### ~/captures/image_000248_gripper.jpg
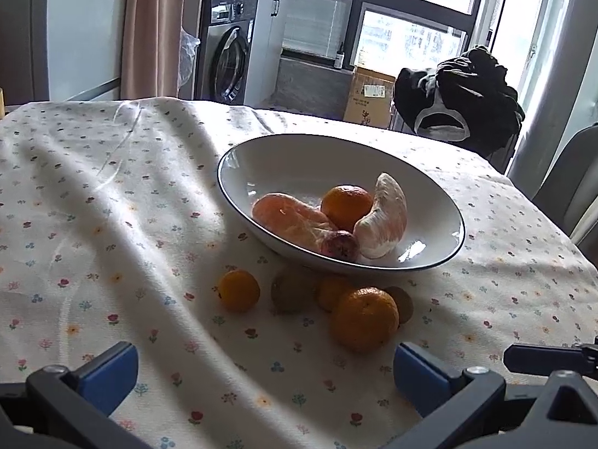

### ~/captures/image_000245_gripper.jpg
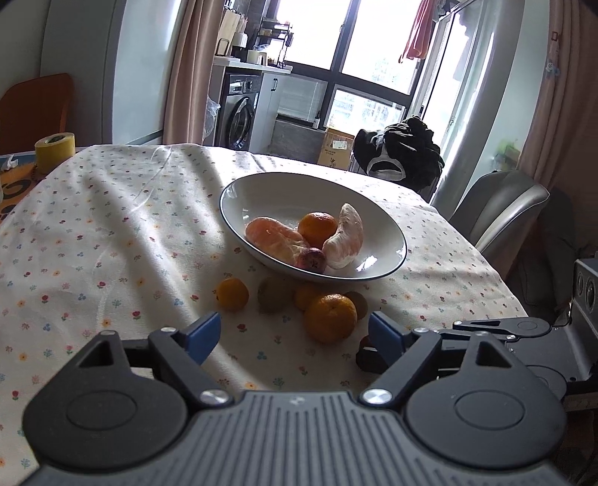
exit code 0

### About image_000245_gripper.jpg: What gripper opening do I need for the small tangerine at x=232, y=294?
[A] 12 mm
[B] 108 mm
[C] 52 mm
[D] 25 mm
[D]

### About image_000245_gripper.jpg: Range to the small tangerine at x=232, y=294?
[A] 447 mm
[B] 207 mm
[B]

